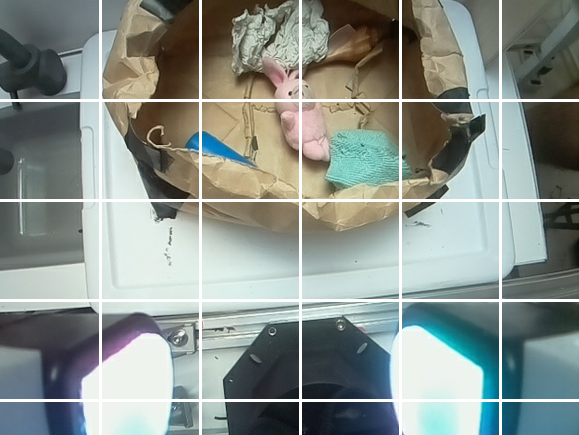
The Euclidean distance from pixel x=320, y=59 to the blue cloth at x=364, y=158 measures 10.7 cm.
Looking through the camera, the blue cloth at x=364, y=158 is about 26.9 cm away.
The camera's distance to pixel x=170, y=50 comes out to 29.4 cm.
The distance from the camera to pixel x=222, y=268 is 29.2 cm.
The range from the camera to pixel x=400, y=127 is 30.4 cm.
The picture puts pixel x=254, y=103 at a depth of 30.1 cm.
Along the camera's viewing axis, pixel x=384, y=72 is 30.7 cm out.
